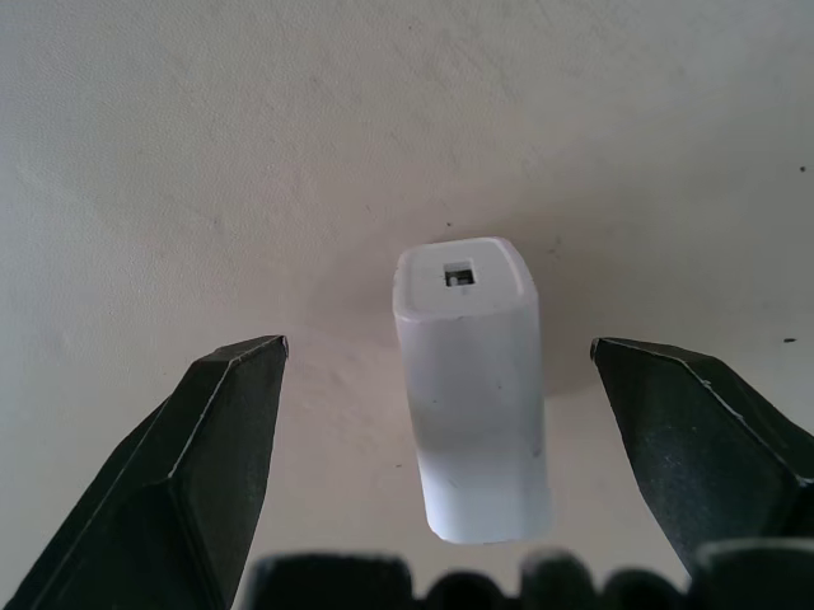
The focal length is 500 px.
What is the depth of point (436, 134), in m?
0.102
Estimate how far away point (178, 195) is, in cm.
10.9
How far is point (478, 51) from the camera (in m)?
0.096
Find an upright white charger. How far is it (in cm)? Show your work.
Pixel: (473, 383)
Edges: (408, 400), (541, 383)
Size in pixels = √((541 − 408)² + (400 − 383)²) = 134 px
Physical size ≈ 2.3 cm
Distance from the camera = focal length × physical size / size in pixels = 500 × 2.3 / 134 = 8.6 cm
